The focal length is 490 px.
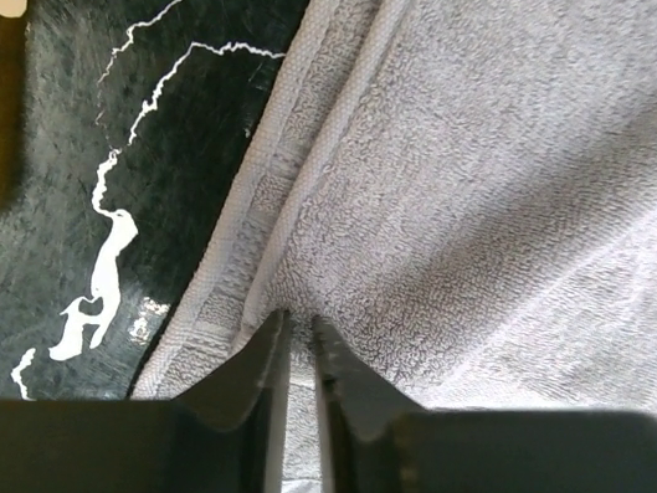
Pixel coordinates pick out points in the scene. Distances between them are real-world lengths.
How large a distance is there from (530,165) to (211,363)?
0.12 m

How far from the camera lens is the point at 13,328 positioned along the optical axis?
0.13 metres

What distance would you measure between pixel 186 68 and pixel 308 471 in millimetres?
154

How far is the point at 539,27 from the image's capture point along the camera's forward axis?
0.470ft

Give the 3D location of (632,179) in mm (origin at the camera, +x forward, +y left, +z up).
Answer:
(170, -104, 23)

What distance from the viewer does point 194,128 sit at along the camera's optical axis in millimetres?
127

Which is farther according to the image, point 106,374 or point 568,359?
point 568,359

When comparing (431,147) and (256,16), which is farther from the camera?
(431,147)

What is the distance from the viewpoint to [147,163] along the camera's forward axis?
127 mm

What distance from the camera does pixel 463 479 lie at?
33mm

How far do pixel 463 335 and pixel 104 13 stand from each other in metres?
0.15

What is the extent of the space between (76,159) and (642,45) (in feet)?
0.55

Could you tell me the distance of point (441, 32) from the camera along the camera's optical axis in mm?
136

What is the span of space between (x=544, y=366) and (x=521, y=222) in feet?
0.24

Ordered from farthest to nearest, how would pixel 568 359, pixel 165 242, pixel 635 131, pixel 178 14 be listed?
pixel 568 359, pixel 635 131, pixel 165 242, pixel 178 14

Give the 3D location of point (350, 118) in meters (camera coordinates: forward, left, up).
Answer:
(0.138, -0.006, 0.036)

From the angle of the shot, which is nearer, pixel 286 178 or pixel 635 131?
pixel 286 178

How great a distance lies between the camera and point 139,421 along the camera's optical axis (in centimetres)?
3.9

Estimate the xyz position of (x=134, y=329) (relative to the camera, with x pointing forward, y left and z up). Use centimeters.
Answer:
(14.5, 6.0, -2.6)

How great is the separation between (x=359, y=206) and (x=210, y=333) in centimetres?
6.2

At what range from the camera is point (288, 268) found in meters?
0.15

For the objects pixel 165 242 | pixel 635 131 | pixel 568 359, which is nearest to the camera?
pixel 165 242

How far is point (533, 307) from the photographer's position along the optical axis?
186 millimetres
